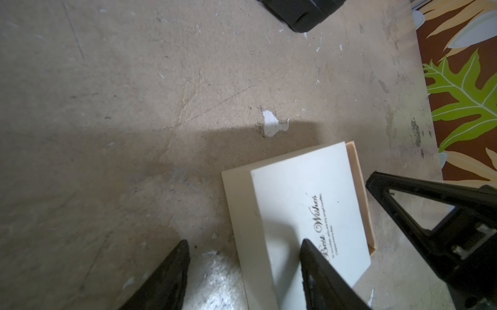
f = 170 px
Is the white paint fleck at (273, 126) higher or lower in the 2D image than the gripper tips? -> Higher.
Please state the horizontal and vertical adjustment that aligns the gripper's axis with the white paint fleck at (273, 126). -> 2 cm right and 4 cm up.
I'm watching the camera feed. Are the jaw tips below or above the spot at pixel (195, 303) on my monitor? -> Above.
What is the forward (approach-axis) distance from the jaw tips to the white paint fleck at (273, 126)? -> 8 cm.
